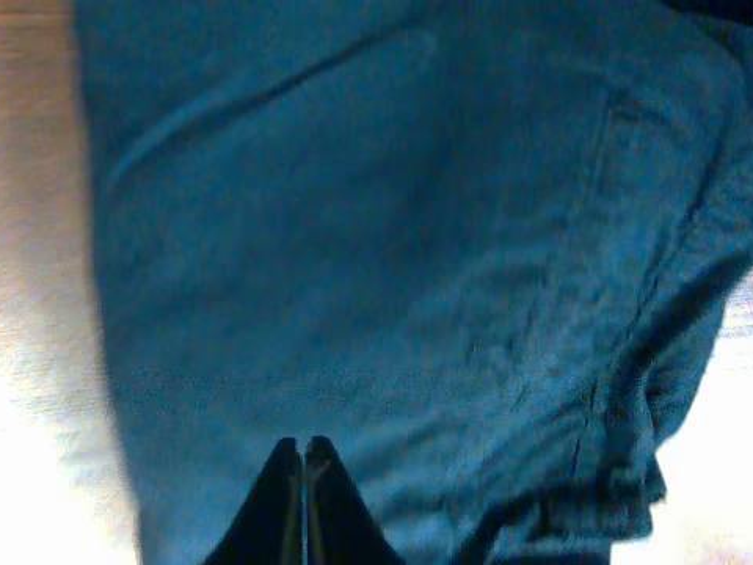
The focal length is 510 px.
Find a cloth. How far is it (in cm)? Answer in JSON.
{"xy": [444, 198], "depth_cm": 19.5}
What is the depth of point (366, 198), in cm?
19.1
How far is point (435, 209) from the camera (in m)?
0.196
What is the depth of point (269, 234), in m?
0.190
